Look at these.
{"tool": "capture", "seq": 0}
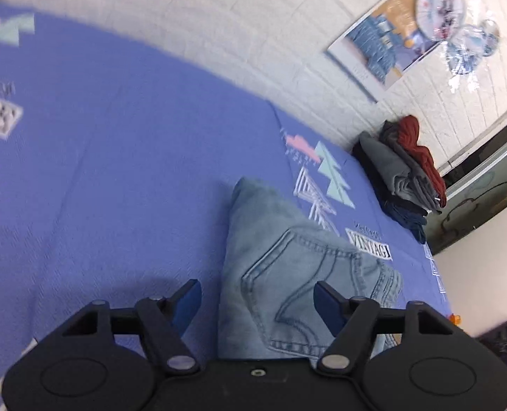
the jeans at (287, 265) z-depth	19 centimeters
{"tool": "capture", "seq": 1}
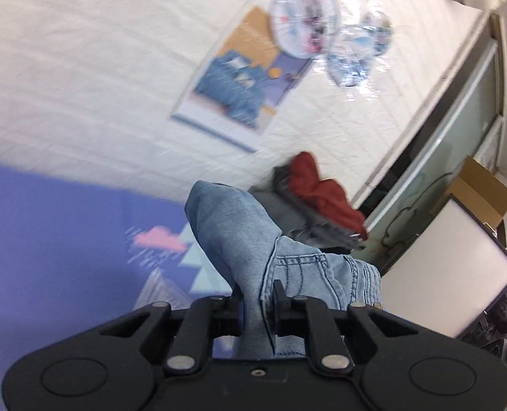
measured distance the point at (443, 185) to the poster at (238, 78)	136 centimeters
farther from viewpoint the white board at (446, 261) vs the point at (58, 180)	the white board at (446, 261)
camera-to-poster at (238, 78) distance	45 centimeters
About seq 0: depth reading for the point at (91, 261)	13 centimeters
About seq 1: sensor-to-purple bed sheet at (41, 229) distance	26 centimeters
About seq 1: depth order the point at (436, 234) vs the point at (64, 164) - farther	the point at (436, 234)
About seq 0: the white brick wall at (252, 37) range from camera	42 centimeters
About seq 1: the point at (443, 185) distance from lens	121 centimeters
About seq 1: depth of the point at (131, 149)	44 centimeters
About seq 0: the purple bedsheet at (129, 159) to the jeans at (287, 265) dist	15 centimeters
